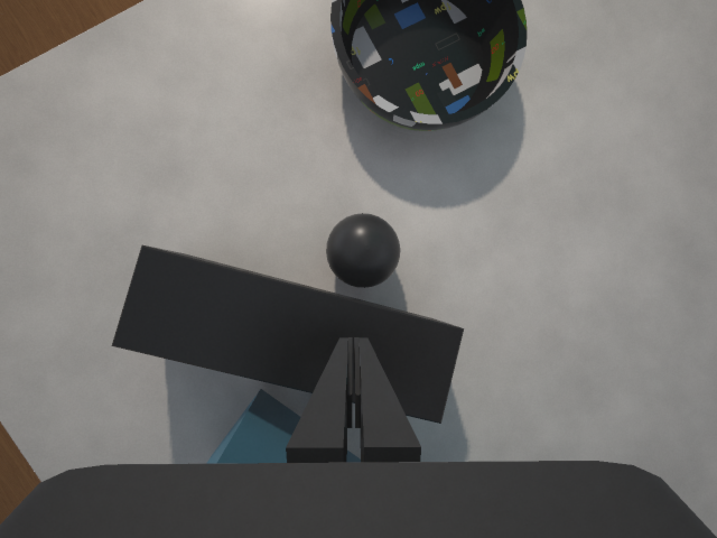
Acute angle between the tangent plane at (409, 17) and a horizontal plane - 0 degrees
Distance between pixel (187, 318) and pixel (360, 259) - 3 inches
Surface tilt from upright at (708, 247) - 90 degrees
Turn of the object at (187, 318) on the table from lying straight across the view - 15 degrees
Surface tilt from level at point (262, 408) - 90 degrees
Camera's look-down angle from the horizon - 84 degrees
